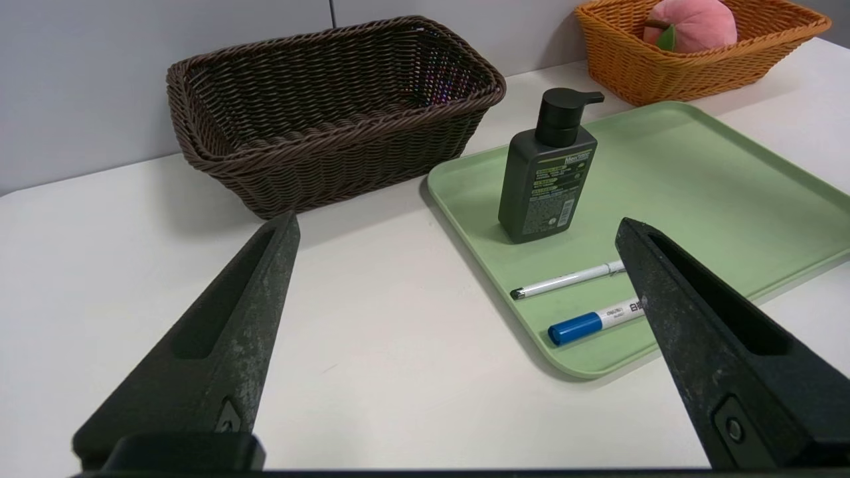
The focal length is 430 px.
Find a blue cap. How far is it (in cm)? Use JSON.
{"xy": [576, 327], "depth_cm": 31.9}
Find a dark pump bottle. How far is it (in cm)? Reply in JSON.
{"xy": [550, 151], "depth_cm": 32.6}
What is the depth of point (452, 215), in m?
0.42
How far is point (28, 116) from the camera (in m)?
0.41
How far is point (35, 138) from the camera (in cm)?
42.9
